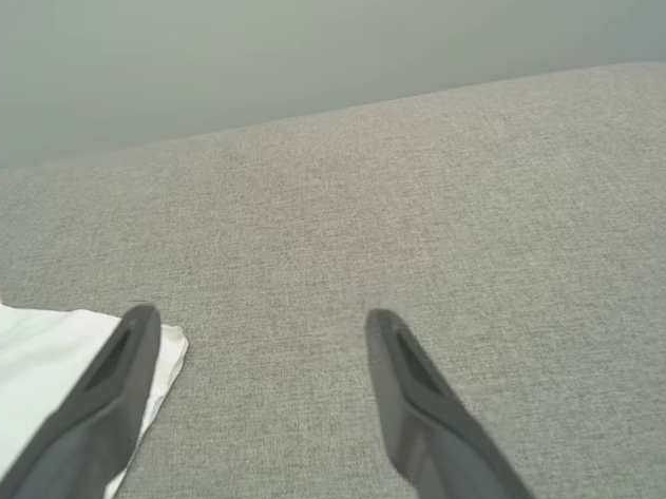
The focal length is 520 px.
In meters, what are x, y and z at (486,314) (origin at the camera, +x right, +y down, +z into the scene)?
(0.068, 0.030, 0.249)

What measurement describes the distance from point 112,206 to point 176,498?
0.216m

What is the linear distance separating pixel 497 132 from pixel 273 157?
0.150m

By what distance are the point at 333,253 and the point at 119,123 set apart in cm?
46.5

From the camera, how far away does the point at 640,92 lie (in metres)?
0.400

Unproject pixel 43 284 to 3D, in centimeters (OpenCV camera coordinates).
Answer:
(-17.1, 2.0, 28.3)

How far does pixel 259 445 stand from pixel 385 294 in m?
0.097

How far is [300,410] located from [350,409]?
21mm

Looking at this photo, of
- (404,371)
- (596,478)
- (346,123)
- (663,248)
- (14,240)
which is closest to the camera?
(404,371)

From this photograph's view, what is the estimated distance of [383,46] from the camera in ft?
1.966

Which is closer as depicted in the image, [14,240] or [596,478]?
[596,478]

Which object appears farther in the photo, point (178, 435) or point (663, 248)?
point (663, 248)

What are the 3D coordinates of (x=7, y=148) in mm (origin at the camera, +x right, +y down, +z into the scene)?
(-434, -138, 639)

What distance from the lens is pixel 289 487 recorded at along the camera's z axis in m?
0.193

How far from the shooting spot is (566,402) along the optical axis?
0.707 feet

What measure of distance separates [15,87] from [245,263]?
0.498m

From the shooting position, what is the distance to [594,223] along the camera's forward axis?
0.958 ft

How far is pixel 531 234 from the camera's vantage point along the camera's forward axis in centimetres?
28.8

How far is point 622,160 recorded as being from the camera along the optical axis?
0.333 metres

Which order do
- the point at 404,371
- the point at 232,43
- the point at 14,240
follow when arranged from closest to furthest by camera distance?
1. the point at 404,371
2. the point at 14,240
3. the point at 232,43

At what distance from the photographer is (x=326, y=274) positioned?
0.273 metres

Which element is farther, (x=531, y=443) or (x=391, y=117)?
(x=391, y=117)

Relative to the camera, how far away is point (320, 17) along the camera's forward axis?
0.569 m
